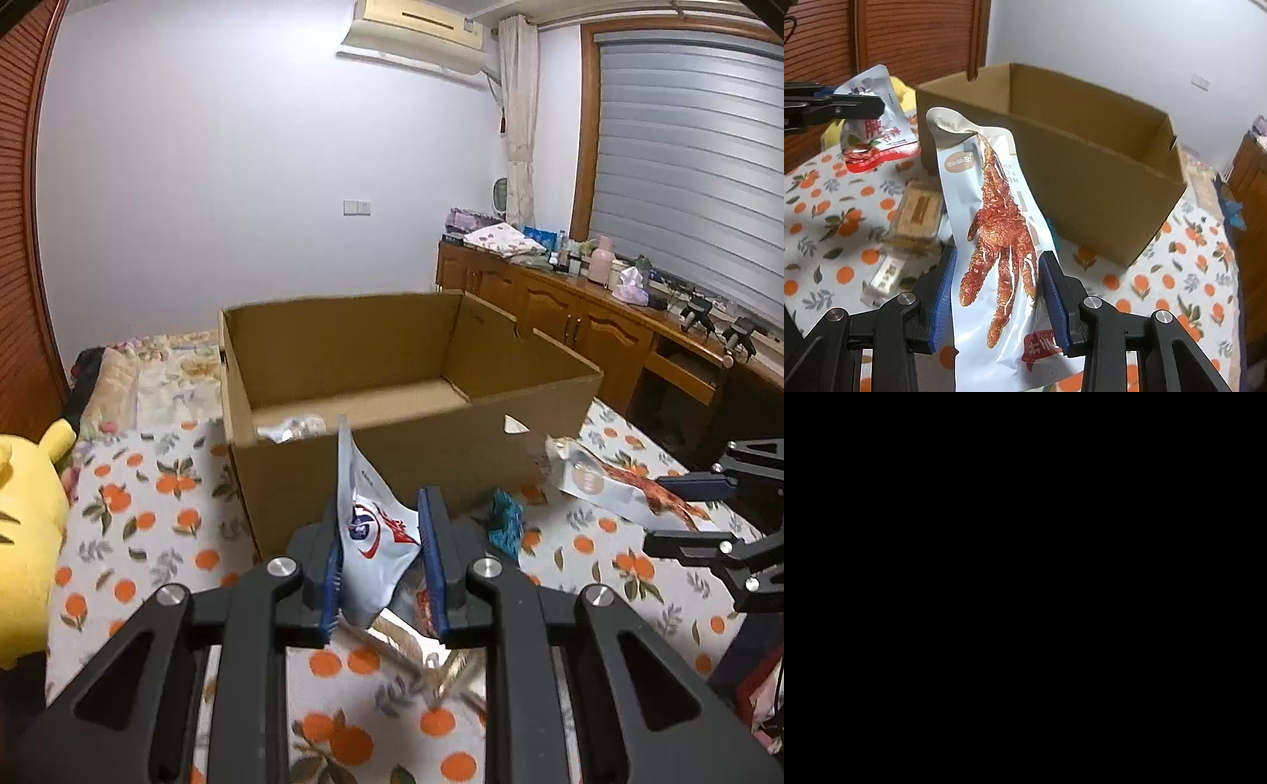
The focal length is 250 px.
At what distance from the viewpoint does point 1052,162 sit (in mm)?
224

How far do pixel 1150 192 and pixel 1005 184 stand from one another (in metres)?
0.132

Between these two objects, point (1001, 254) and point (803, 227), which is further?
point (803, 227)

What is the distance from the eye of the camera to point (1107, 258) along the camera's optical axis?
0.262 meters

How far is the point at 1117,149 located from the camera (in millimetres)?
414

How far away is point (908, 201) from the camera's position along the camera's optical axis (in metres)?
0.252

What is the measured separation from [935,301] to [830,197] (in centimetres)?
29.0

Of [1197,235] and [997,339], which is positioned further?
[1197,235]

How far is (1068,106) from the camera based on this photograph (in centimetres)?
41.4

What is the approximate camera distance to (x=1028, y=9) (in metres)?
1.714

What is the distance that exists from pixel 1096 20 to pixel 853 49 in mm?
1781

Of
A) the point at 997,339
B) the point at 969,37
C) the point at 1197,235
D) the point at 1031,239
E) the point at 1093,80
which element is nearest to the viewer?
the point at 997,339

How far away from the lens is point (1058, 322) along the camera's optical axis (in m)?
0.078

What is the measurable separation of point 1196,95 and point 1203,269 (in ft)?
6.410

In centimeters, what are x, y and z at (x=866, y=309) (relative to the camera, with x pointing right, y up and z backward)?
(-13.9, -10.4, -16.9)

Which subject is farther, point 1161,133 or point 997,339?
point 1161,133

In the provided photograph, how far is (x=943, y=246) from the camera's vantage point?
0.774 ft

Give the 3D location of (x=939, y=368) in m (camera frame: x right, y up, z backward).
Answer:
(-0.063, -0.137, -0.150)

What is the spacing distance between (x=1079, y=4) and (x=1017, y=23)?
0.605 m

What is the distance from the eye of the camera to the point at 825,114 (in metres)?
0.117

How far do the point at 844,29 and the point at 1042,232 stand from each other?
0.928 m

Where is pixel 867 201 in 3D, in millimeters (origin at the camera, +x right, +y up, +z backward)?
(-198, -9, -263)

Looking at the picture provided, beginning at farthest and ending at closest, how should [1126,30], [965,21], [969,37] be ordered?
[1126,30] > [969,37] > [965,21]
